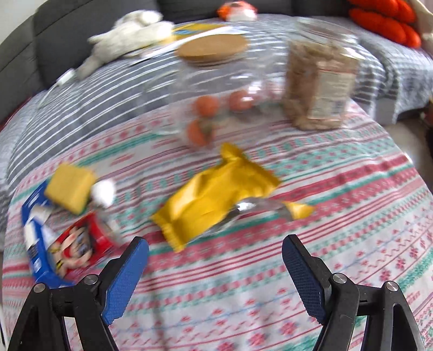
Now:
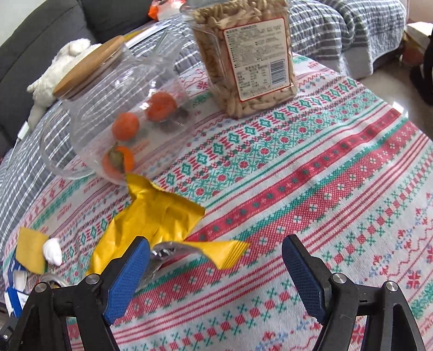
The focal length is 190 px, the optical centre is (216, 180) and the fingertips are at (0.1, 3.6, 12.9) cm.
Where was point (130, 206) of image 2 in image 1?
[220, 167]
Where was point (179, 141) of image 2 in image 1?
[254, 132]
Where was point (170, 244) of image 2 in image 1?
[257, 199]
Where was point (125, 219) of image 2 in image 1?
[212, 176]
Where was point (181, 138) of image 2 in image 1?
[255, 130]
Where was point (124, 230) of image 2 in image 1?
[208, 185]
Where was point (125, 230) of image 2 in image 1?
[209, 185]
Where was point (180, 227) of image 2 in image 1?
[259, 192]
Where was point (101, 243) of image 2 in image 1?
[180, 191]
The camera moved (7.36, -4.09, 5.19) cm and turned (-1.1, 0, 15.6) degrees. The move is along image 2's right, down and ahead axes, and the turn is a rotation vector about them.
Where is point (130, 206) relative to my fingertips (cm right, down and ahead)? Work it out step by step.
Same point in image 1: (220, 167)
Lens distortion: too large to triangulate
Depth by eye ≈ 14.9 cm
Right of the camera ≈ -7.3 cm
Down from the camera ≈ 2.2 cm
Offset = (right, down, depth) - fingertips = (-7.3, 2.2, 14.9) - (0.1, 3.6, 12.9) = (-7.4, -1.4, 2.0) cm
Between the fingers? no
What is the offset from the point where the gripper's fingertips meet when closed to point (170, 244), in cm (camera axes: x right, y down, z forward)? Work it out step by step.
Same point in image 1: (257, 199)
Lens distortion: small
With the camera's turn undone = (257, 199) rotated by (1.1, 0, -15.6) degrees = (260, 184)
Shift in x = 260 - 170 = 90 px
Pixels from centre = 260 - 216 = 44 px
Depth = (focal length · move right - pixels from centre · move ahead) / shift = (190 · 7.36 - 44 · 5.19) / 90 = (1398.4 - 228.36) / 90 = 1170.04 / 90 = 13.0 cm
Right of the camera ≈ -3.3 cm
Down from the camera ≈ 4.7 cm
Offset = (right, down, depth) - fingertips = (-3.3, 4.7, 13.0) - (0.1, 3.6, 12.9) = (-3.4, 1.1, 0.1) cm
Between the fingers? maybe
